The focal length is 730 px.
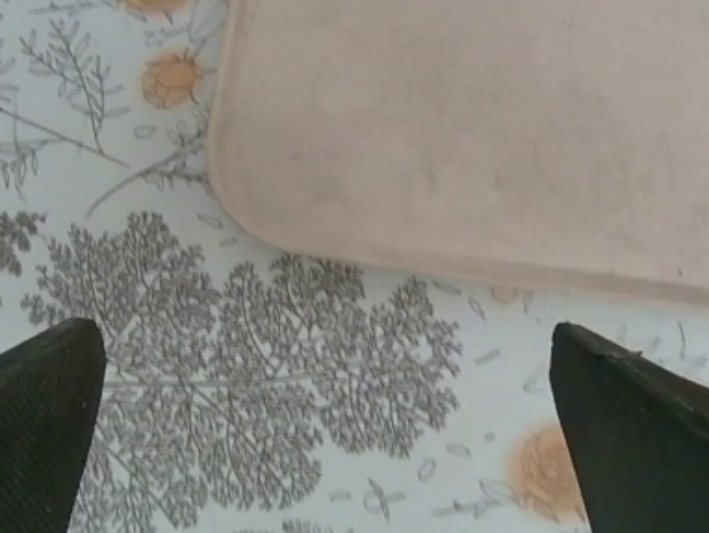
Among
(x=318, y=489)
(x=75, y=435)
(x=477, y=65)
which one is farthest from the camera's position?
(x=477, y=65)

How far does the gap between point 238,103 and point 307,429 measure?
0.113 m

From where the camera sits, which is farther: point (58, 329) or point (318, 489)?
point (318, 489)

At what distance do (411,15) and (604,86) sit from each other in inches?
2.90

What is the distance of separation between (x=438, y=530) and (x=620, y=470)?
0.135 m

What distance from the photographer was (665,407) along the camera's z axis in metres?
0.100

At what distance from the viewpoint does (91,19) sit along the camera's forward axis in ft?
0.822

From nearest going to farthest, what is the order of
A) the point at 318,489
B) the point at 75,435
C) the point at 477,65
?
the point at 75,435 → the point at 318,489 → the point at 477,65

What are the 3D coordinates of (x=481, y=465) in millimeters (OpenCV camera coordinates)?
(41, 65, 243)

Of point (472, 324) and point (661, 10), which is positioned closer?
point (472, 324)

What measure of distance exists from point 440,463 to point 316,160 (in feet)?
0.358

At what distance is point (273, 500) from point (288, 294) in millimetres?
67

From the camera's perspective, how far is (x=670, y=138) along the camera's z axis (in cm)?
26.3

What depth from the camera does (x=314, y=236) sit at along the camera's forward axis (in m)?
0.245

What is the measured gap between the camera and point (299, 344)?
24.2cm

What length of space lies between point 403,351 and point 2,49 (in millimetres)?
175

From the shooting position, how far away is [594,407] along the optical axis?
0.412 ft

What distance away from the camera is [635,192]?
10.17 inches

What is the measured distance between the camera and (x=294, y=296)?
244 millimetres

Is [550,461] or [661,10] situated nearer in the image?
[550,461]

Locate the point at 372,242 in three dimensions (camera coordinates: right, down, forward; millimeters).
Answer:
(6, -8, 247)

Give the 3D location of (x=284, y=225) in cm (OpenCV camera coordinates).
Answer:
(-2.4, -1.4, 24.5)

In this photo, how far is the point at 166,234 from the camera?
0.243 meters
